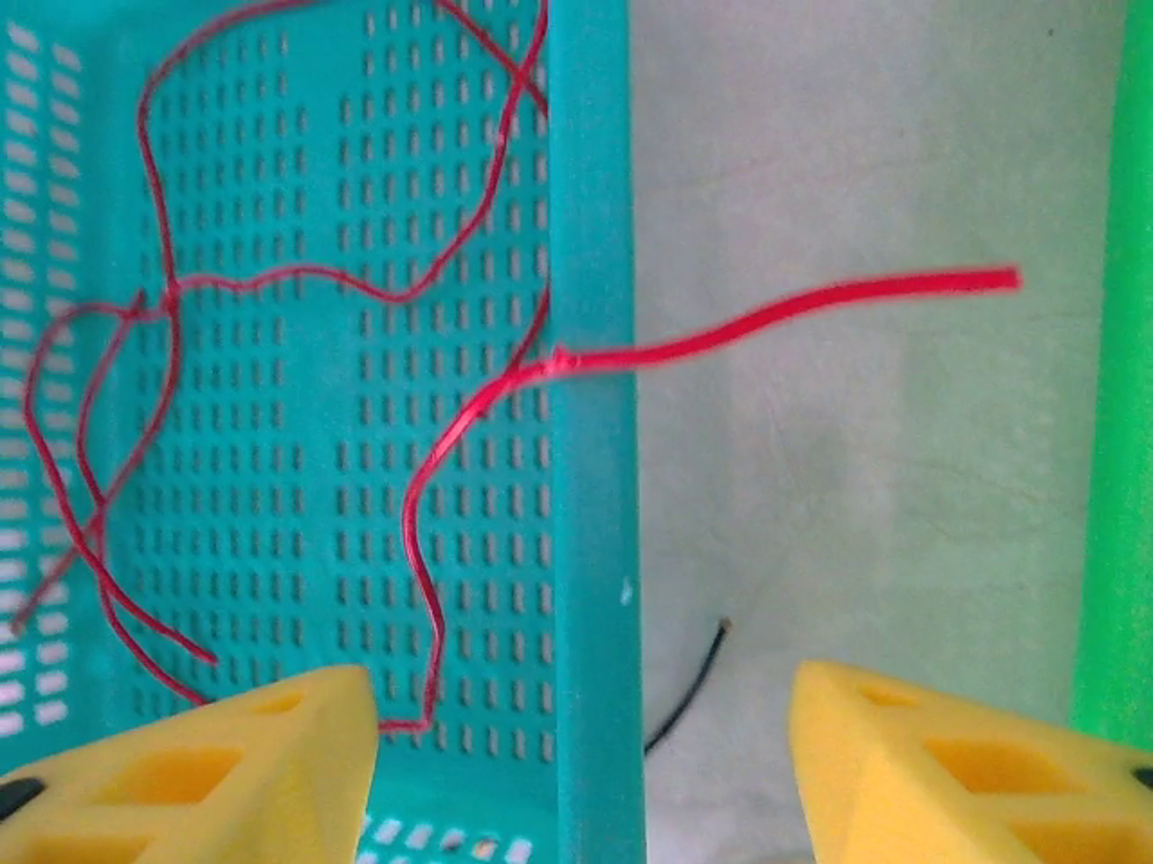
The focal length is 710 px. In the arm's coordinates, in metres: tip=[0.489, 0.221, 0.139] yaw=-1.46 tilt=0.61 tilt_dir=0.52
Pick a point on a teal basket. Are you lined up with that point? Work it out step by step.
Teal basket: pixel (593, 540)
Going straight down, the gripper lands at: (607, 672)
Offset right in the picture ~ -0.002 m
Offset up in the picture ~ 0.020 m
Picture right, in the arm's axes = (cos(yaw), sin(yaw)) = (cos(-1.46), sin(-1.46)) = (0.111, -0.994)
Picture up, in the arm's axes = (-sin(yaw), cos(yaw)) = (0.994, 0.111)
Move = offset right * picture right + offset up * picture up = -0.002 * (0.111, -0.994) + 0.020 * (0.994, 0.111) = (0.020, 0.004) m
Goal = tip + move = (0.489, 0.221) + (0.020, 0.004) = (0.509, 0.225) m
Length of the move = sqrt(0.020**2 + 0.004**2) = 0.02040 m
Lined up (within 0.02 m)? 0.02040 >= 0.02, so no
